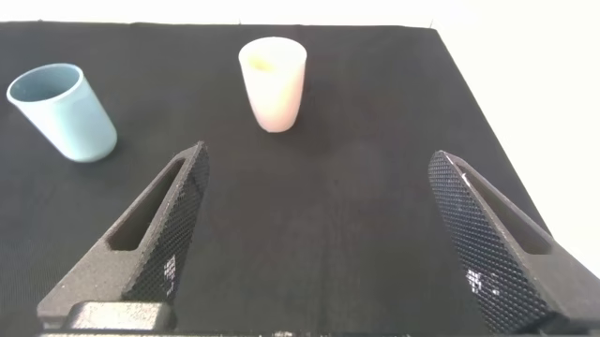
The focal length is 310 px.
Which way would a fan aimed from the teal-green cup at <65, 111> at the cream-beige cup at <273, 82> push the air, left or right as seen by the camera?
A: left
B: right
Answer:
B: right
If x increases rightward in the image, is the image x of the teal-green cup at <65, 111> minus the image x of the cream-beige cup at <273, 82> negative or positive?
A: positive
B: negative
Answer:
B: negative
